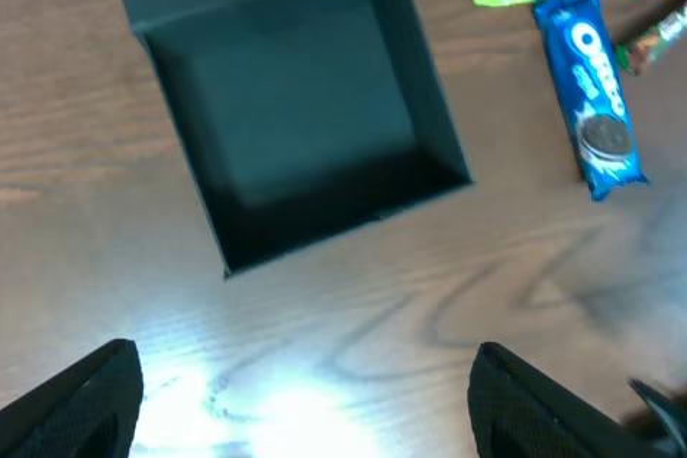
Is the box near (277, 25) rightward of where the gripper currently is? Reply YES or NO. NO
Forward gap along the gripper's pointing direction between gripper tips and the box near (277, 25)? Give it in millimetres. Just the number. 350
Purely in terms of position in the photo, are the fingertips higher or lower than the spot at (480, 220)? lower
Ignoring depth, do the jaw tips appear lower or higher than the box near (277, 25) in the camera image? lower
